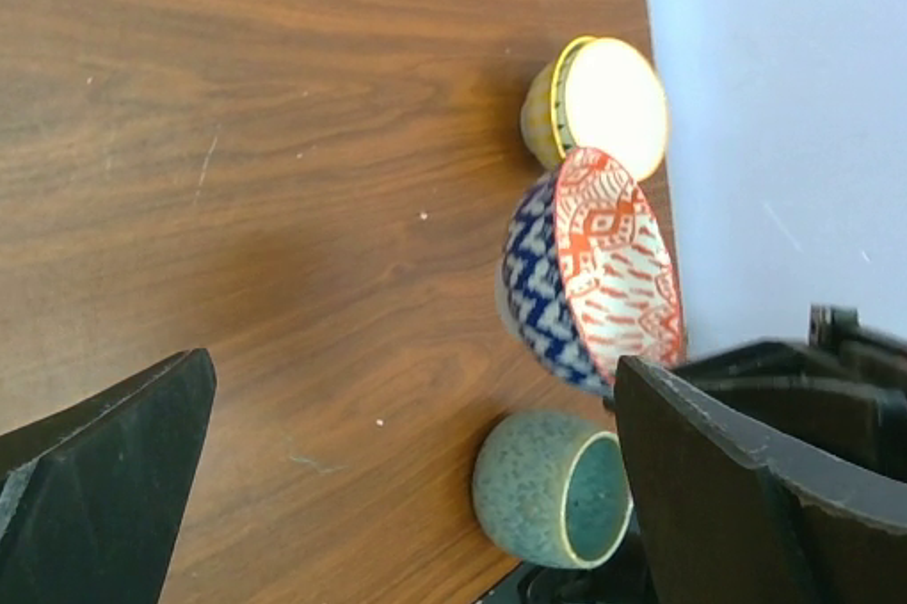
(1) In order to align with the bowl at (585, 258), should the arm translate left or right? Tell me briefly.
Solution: My answer: right.
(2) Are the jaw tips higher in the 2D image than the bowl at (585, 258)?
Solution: No.
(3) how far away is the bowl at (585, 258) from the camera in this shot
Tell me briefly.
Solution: Maybe 0.367 m.
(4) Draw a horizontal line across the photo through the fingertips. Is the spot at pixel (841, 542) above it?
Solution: No.
